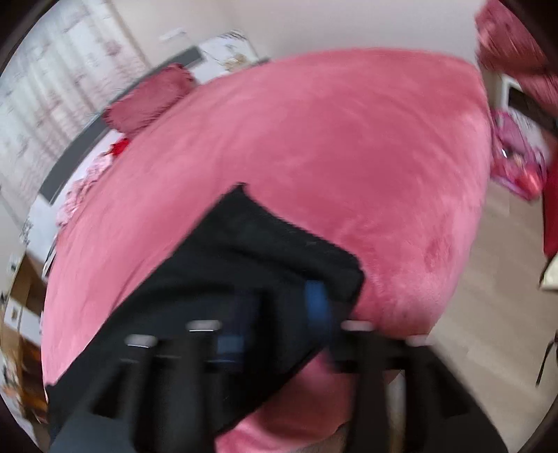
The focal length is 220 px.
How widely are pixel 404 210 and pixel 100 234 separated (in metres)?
0.623

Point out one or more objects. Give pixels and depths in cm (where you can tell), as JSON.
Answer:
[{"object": "pants", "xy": [251, 251], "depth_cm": 16.9}, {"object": "floor", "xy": [488, 279]}, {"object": "blanket", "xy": [331, 139], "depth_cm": 25.3}]

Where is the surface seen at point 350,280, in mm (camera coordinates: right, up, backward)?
(47, -31, -134)

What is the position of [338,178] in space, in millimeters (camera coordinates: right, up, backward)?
(60, 55, -206)

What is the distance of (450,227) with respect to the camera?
132mm

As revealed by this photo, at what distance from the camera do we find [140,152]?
68.1 centimetres

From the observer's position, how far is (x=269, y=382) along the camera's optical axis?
11.0cm

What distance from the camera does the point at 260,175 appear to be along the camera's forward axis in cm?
26.0

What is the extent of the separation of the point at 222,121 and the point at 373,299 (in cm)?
51.6

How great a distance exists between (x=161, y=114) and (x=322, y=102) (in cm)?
136.7

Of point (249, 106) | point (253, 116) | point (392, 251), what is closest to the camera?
point (392, 251)

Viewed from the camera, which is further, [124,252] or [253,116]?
[253,116]

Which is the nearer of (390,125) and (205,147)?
(390,125)

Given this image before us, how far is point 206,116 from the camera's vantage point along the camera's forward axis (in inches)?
22.03

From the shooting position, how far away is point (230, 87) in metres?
0.713

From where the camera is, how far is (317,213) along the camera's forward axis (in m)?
0.190

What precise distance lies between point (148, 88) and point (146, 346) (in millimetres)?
1863

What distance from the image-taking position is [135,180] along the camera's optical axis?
0.493 meters
